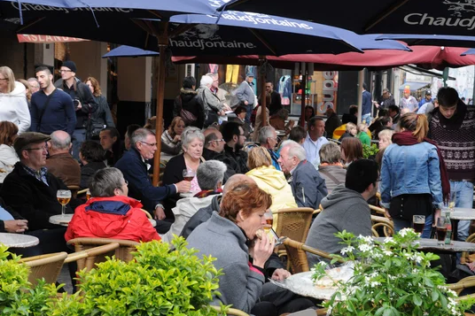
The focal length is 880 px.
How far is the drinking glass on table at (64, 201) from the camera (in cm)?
727.3
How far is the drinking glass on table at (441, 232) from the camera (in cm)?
652.0
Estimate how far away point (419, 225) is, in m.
6.72
